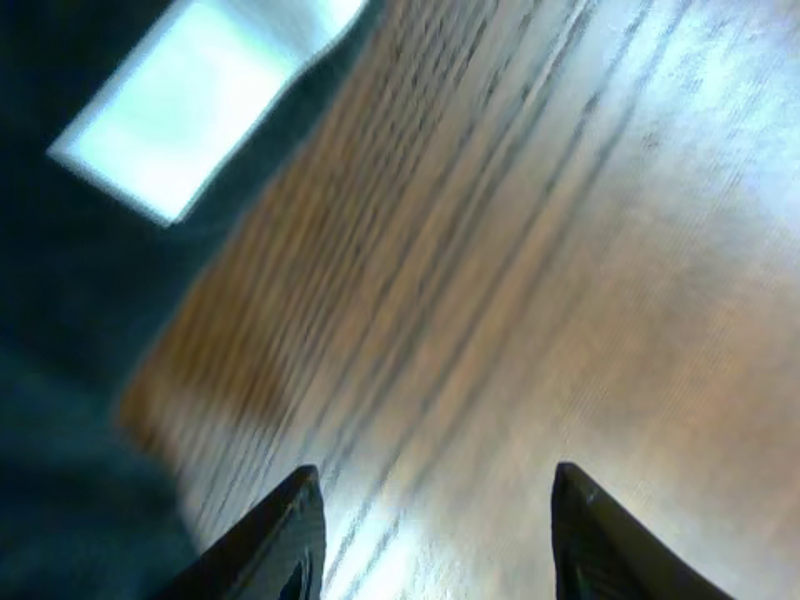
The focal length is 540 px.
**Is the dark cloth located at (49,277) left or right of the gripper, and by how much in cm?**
Around 4.6 cm left.

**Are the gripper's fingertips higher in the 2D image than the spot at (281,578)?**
Yes.

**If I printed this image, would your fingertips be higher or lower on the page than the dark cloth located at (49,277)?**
The fingertips are lower in the image.

